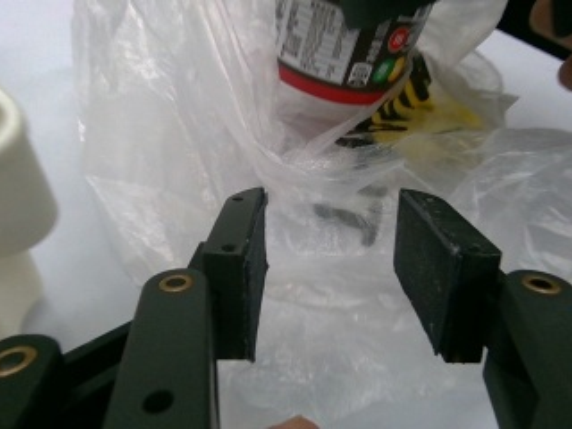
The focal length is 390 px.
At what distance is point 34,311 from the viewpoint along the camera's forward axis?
0.413ft

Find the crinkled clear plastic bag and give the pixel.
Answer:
(183,108)

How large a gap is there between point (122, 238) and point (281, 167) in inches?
2.63

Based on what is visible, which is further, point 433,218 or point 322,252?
point 322,252

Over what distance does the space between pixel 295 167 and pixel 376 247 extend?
47 millimetres

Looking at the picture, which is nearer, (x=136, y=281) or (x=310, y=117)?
(x=136, y=281)

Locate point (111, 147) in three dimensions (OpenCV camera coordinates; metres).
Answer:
(-0.075, -0.029, 0.168)

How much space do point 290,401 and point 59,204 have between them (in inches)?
4.48

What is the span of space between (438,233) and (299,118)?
9.9 centimetres

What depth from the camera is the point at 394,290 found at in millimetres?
139

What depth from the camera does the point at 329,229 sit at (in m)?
0.158

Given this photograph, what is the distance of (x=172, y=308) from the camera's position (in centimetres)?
6.4

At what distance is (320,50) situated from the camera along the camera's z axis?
0.464 ft

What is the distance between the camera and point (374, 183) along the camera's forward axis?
174 millimetres

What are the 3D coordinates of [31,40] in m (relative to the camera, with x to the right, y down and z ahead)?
(-0.140, -0.096, 0.214)

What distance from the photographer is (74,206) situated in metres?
0.153

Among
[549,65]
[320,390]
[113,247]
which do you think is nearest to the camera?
[320,390]

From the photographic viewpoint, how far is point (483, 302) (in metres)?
0.073
